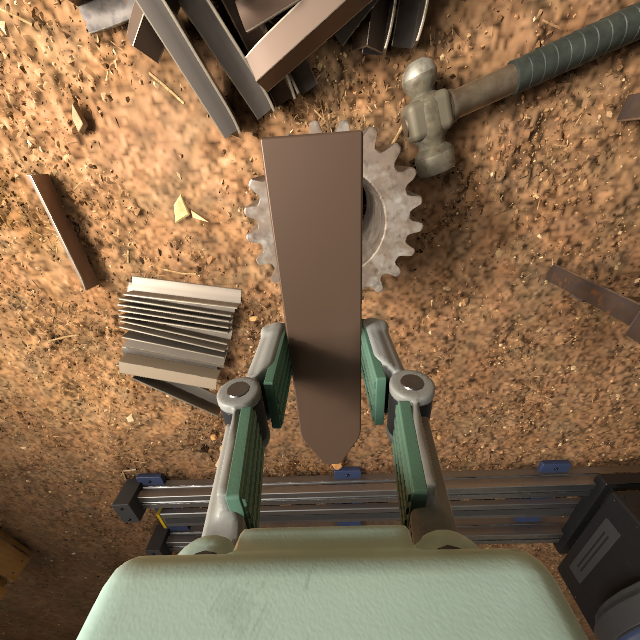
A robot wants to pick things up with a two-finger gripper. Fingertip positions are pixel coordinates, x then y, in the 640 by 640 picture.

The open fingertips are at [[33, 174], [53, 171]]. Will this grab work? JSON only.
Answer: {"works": false, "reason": "off_balance"}

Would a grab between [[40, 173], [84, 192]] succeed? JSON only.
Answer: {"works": false, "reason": "off_balance"}

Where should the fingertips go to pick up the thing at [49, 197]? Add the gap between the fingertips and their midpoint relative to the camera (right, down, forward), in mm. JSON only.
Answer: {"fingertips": [[42, 205], [83, 222]], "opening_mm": 51, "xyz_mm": [-340, -140, 388]}

